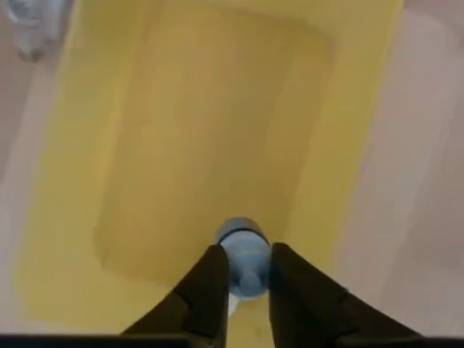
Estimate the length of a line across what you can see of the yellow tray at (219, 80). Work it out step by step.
Physical size ≈ 17.4 cm
Edge pixels: (52, 119), (353, 185)
Apparent size = √((353 - 52)² + (185 - 119)²) = 308 px
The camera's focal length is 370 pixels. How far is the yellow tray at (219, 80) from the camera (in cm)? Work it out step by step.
Depth = focal length · physical size / apparent size = 370 · 17.4 / 308 = 20.9 cm
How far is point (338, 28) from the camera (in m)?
0.20
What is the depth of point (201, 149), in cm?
20.9
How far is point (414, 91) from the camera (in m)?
0.20
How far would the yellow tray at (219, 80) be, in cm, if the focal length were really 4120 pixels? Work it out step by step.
Depth = focal length · physical size / apparent size = 4120 · 17.4 / 308 = 232.8 cm
